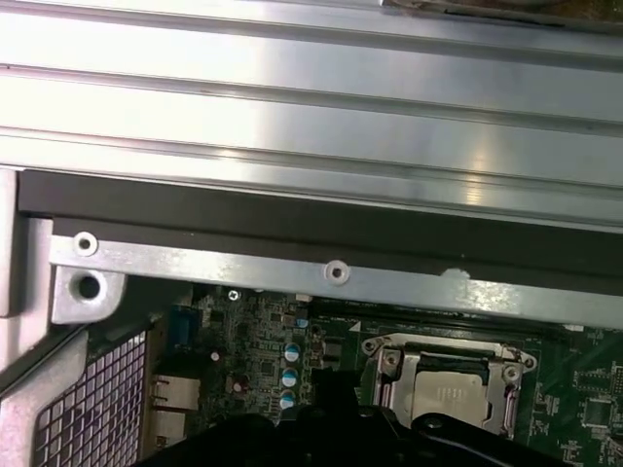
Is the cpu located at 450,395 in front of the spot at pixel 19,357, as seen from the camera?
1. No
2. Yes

1

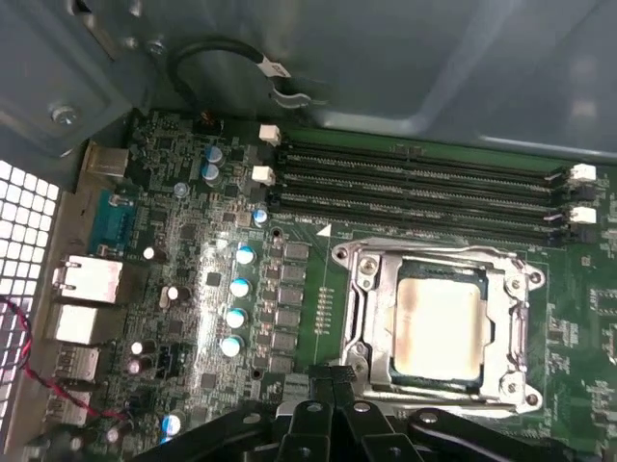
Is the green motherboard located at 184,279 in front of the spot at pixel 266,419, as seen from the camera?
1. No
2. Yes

1

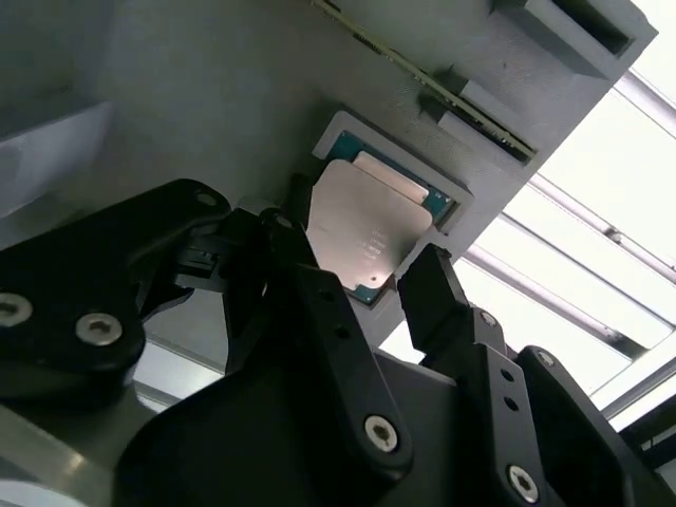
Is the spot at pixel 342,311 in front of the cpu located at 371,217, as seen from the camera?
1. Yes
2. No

1

